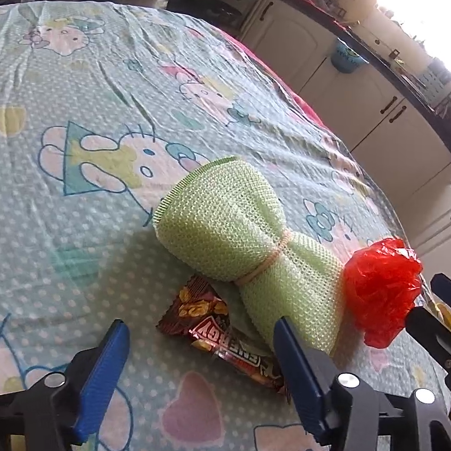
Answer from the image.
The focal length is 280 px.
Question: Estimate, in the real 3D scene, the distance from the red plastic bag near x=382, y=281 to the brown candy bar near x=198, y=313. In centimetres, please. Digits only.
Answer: 10.9

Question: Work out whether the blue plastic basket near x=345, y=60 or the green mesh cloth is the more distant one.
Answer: blue plastic basket

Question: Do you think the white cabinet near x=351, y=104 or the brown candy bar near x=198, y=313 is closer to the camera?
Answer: brown candy bar

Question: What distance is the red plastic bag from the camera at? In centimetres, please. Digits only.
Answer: 13.9

